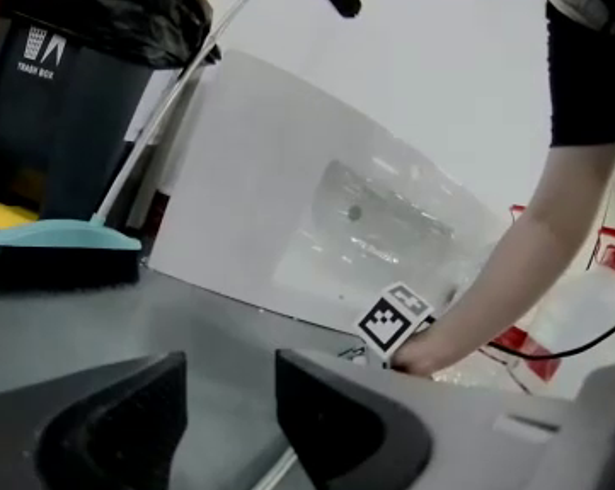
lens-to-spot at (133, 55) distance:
9.8 inches
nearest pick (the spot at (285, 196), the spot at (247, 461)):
The spot at (247, 461)
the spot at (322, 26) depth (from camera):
25.1 inches
